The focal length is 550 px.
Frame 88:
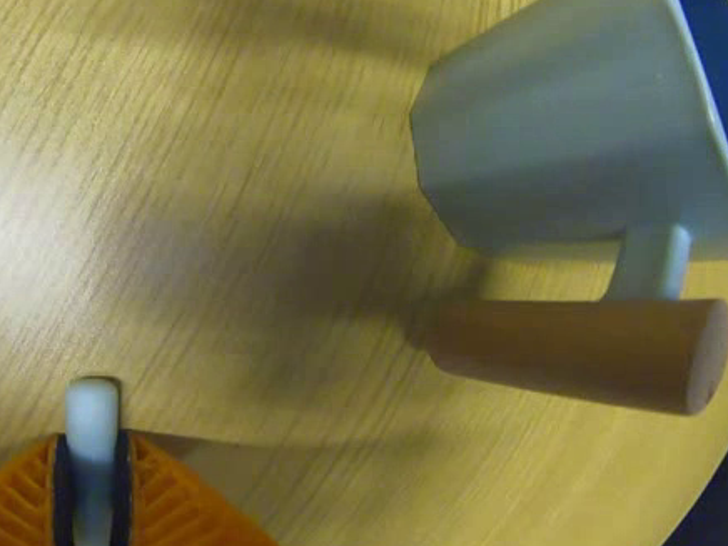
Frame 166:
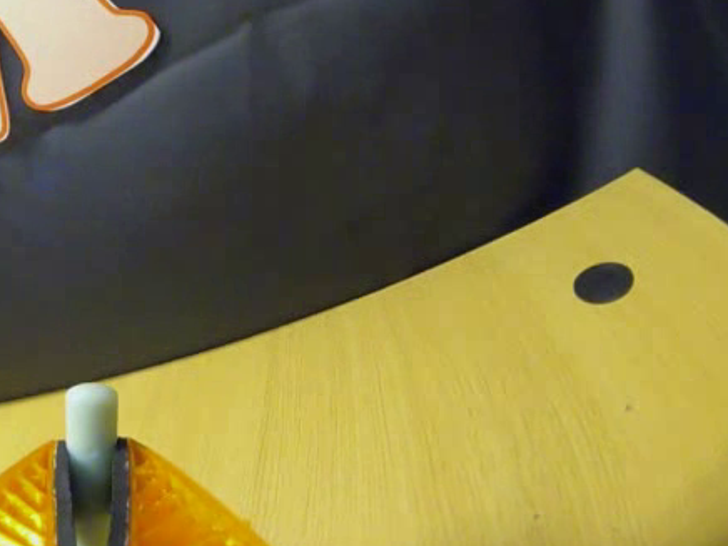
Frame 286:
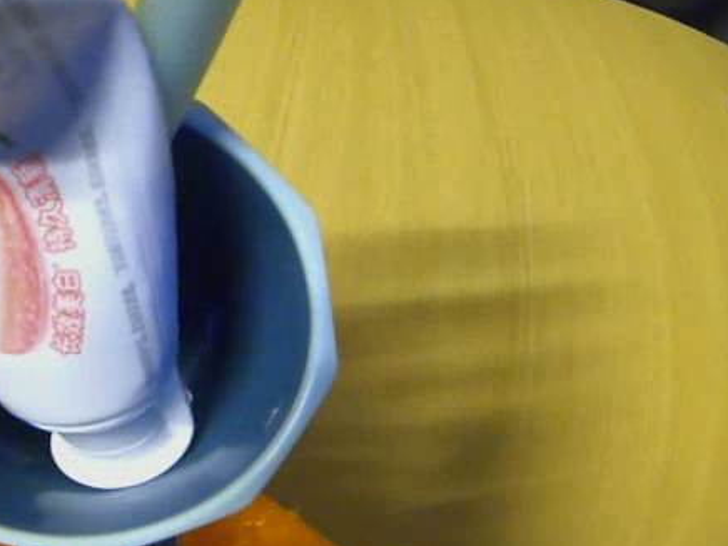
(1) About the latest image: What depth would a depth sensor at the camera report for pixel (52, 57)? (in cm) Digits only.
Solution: 4.8
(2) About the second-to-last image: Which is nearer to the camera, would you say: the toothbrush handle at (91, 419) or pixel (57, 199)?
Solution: toothbrush handle at (91, 419)
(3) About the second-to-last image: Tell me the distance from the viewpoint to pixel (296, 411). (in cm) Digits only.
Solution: 42.4
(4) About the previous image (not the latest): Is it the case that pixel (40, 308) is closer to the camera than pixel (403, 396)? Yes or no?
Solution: no
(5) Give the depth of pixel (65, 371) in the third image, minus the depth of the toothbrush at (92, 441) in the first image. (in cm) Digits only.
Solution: -5.0
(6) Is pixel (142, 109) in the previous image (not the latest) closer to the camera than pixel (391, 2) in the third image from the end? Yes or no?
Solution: no
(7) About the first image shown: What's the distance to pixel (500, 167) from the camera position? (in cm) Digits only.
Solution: 12.7
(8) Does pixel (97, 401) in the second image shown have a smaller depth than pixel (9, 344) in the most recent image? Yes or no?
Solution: no
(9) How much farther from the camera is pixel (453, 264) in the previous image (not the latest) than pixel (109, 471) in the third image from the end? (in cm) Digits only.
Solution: 41.9
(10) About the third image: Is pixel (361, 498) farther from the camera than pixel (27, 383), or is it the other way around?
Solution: pixel (361, 498)
